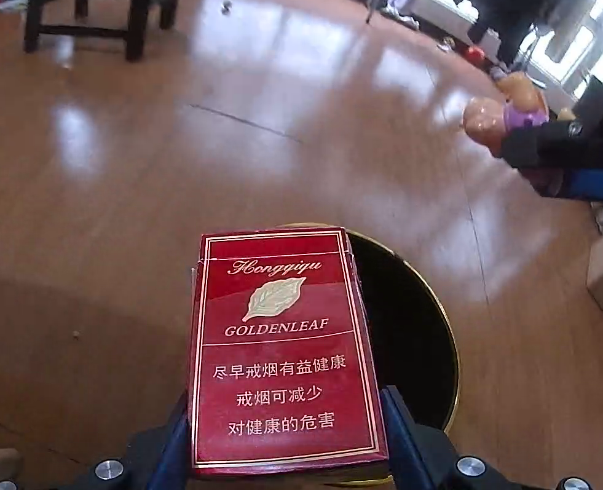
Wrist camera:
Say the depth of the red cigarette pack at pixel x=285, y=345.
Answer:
Approximately 0.107 m
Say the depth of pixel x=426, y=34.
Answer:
Approximately 2.612 m
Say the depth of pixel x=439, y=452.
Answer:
Approximately 0.076 m
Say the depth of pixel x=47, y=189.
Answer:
Approximately 0.593 m
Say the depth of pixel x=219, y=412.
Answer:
Approximately 0.093 m
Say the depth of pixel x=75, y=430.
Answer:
Approximately 0.383 m
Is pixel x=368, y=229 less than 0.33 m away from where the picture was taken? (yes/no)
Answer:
No
